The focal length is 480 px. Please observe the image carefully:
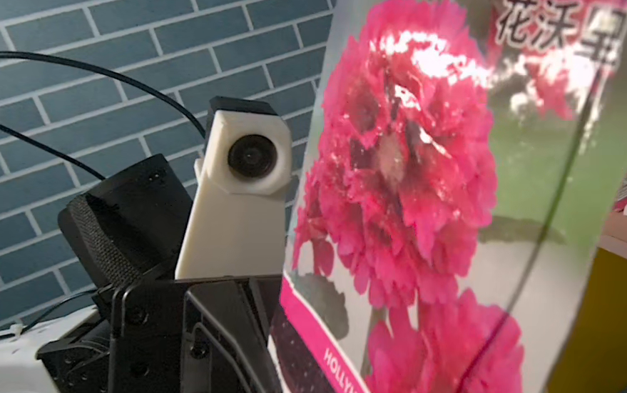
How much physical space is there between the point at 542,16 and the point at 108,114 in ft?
2.356

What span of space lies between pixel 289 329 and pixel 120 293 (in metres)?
0.105

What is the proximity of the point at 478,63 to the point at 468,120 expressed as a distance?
1.1 centimetres

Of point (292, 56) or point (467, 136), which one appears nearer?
point (467, 136)

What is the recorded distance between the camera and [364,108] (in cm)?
12.5

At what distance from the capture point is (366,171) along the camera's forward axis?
12.4cm

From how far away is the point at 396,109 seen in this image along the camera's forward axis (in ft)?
0.375

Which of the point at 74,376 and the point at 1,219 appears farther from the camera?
the point at 1,219

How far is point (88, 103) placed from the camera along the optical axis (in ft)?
2.353

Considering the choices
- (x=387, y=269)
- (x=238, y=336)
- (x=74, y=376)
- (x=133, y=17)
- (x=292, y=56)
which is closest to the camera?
(x=387, y=269)

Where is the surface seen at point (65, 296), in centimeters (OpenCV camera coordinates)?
(-32.3, 12.5, 76.0)

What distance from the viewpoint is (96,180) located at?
2.432ft

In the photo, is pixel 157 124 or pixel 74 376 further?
pixel 157 124

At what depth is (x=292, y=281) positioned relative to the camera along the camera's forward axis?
0.537ft

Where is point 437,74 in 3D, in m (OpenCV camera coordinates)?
(0.028, -0.025, 0.102)

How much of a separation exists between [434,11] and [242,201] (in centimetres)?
16.7

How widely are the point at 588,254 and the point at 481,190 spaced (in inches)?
1.01

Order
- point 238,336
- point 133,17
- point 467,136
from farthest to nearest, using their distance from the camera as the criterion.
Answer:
point 133,17 > point 238,336 > point 467,136

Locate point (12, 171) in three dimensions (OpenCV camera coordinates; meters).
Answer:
(-0.368, -0.033, 0.717)

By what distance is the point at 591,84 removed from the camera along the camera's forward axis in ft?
0.229

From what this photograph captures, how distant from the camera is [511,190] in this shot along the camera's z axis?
8.5 cm

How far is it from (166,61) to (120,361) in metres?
0.555

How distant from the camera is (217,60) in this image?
73.6cm
